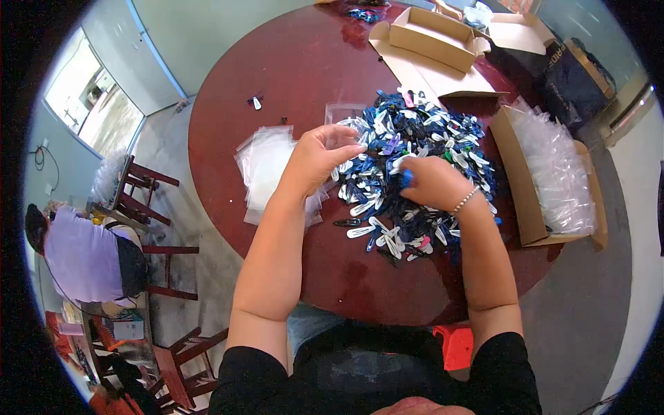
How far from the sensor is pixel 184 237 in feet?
3.756

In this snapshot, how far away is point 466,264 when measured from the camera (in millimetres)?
282

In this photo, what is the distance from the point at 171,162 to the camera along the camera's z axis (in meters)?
1.393

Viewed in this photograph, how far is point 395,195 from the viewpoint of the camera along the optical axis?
0.368m

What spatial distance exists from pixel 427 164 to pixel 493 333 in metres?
0.272

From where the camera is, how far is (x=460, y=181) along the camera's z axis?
0.897ft

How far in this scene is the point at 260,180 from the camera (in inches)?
14.49

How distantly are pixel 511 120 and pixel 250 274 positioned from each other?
577 mm

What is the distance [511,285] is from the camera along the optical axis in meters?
0.239

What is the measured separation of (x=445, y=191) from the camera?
0.275 metres

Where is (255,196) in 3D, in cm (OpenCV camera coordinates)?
(-17.0, -2.1, 35.7)

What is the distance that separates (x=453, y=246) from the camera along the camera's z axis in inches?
13.61

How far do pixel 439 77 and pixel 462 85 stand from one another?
75 mm

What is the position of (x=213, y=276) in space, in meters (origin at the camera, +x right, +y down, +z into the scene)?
(-0.833, 0.419, 1.049)

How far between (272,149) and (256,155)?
0.111 feet

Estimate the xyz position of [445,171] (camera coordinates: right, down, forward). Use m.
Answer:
(0.136, -0.052, 0.279)
